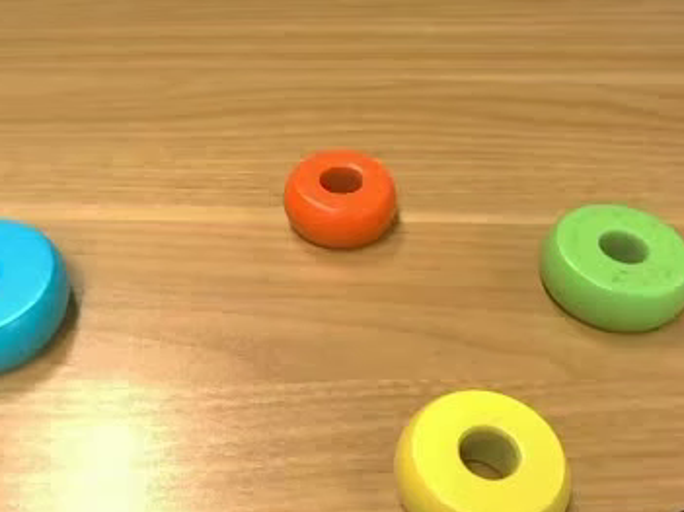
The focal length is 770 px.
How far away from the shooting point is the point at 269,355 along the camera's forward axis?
25.5cm

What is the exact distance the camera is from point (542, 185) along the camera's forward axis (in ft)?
1.089

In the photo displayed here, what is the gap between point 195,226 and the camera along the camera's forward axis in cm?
29.9

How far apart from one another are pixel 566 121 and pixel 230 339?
0.661 ft

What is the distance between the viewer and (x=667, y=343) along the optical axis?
27.1 cm

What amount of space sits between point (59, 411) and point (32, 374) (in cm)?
1.9

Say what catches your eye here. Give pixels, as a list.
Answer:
- yellow ring (451, 505)
- light green ring (616, 294)
- orange ring (340, 220)

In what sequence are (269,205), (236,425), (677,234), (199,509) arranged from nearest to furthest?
(199,509)
(236,425)
(677,234)
(269,205)

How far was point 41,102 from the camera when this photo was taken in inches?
13.95

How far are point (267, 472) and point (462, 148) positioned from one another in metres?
0.183

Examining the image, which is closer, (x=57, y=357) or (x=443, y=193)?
(x=57, y=357)

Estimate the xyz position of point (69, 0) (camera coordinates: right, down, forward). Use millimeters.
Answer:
(-154, -144, 428)

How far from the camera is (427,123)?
1.181 ft

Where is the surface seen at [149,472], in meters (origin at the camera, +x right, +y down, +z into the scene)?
(-0.057, 0.064, 0.220)

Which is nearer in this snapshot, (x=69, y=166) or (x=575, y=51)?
(x=69, y=166)

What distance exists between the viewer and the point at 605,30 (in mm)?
436

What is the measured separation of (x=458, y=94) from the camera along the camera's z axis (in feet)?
1.246

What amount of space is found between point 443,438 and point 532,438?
25 mm
